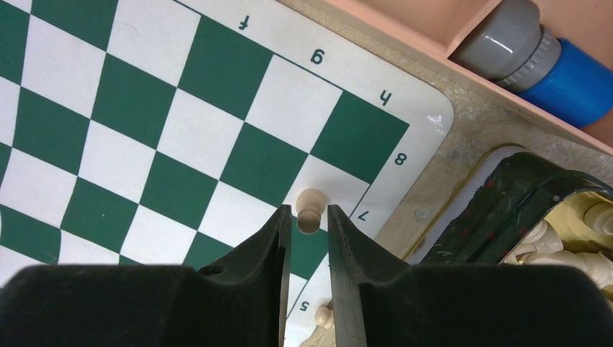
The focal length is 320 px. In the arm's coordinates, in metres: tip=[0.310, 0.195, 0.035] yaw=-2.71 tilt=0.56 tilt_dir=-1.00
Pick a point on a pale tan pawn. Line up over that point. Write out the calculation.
Pale tan pawn: pixel (311, 200)
Going straight down, the gripper lands at: (311, 200)
Error right in the picture ≈ 0.000 m
Error up in the picture ≈ -0.002 m
Picture right, in the arm's axes = (cos(yaw), sin(yaw)) = (cos(-2.71), sin(-2.71)) = (-0.908, -0.418)
Picture up, in the arm's axes = (-sin(yaw), cos(yaw)) = (0.418, -0.908)
Move = error right × picture right + error up × picture up = 0.000 × (-0.908, -0.418) + (-0.002) × (0.418, -0.908) = (-0.001, 0.002) m
New position = tip + move = (0.310, 0.195) + (-0.001, 0.002) = (0.309, 0.197) m
Distance to move = √((-0.001)² + 0.002²) = 0.002 m
Lined up before moving (within 0.02 m)? 0.002 < 0.02, so yes
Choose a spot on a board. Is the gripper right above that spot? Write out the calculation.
Board: pixel (194, 108)
Going straight down, the gripper lands at: (311, 200)
Error right in the picture ≈ -0.061 m
Error up in the picture ≈ 0.045 m
Picture right, in the arm's axes = (cos(yaw), sin(yaw)) = (cos(-2.71), sin(-2.71)) = (-0.908, -0.418)
Picture up, in the arm's axes = (-sin(yaw), cos(yaw)) = (0.418, -0.908)
Move = error right × picture right + error up × picture up = -0.061 × (-0.908, -0.418) + 0.045 × (0.418, -0.908) = (0.074, -0.015) m
New position = tip + move = (0.310, 0.195) + (0.074, -0.015) = (0.384, 0.180) m
Distance to move = √(0.074² + (-0.015)²) = 0.076 m
Lined up (within 0.02 m)? 0.076 ≥ 0.02, so no
